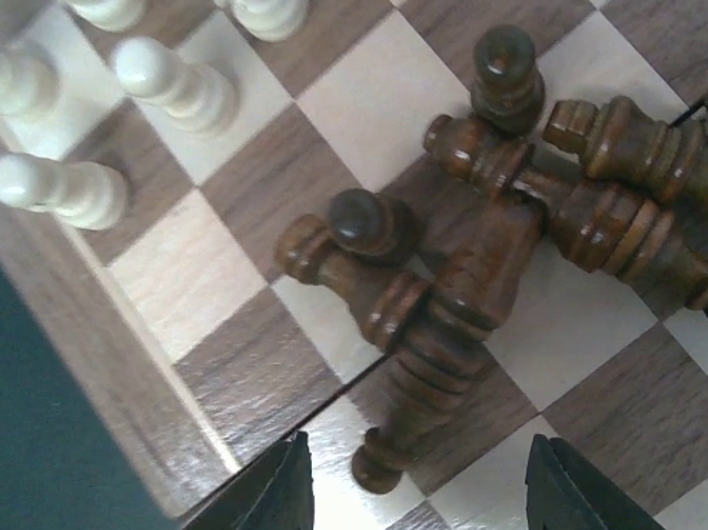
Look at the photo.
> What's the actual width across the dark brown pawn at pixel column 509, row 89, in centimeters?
1.2 centimeters
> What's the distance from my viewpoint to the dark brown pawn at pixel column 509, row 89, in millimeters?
99 millimeters
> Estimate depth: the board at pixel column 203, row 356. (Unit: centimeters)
13.0 centimeters
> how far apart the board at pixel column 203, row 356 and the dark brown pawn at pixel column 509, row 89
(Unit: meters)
0.089 meters
